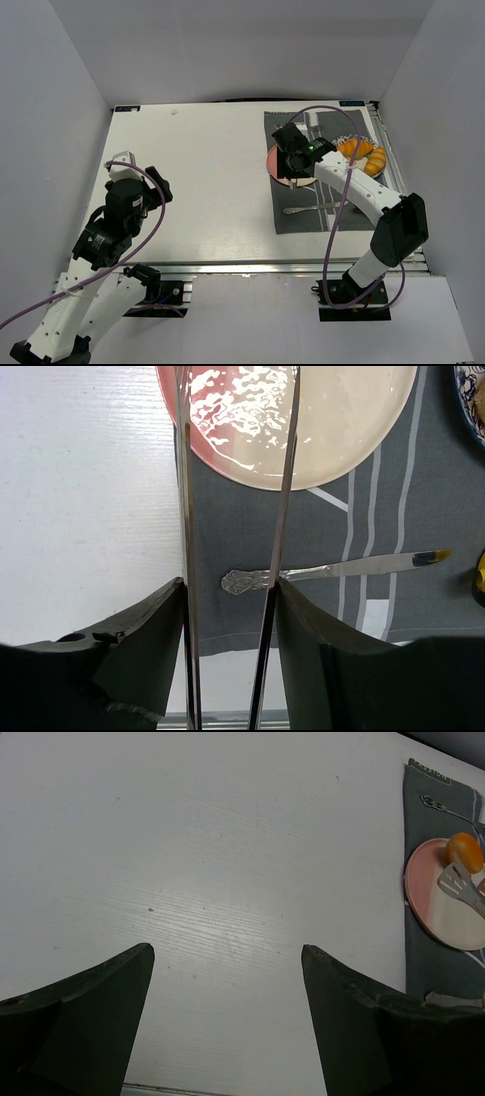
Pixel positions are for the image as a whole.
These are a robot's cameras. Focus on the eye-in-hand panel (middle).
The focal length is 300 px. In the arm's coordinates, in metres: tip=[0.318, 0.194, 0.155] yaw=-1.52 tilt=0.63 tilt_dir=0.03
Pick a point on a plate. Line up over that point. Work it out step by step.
Plate: at (341, 434)
Going straight down, the gripper lands at: (234, 532)
Error right in the picture ~ 0.093 m
Error up in the picture ~ 0.088 m
Picture right, in the arm's axes = (cos(yaw), sin(yaw)) = (cos(-1.52), sin(-1.52)) = (0.051, -0.999)
Picture up, in the arm's axes = (-sin(yaw), cos(yaw)) = (0.999, 0.051)
Move = error right * picture right + error up * picture up = 0.093 * (0.051, -0.999) + 0.088 * (0.999, 0.051) = (0.093, -0.088) m
Goal = tip + move = (0.318, 0.194) + (0.093, -0.088) = (0.411, 0.106) m
Length of the move = sqrt(0.093**2 + (-0.088)**2) = 0.128 m
Lined up already (within 0.02 m)? 0.128 >= 0.02, so no
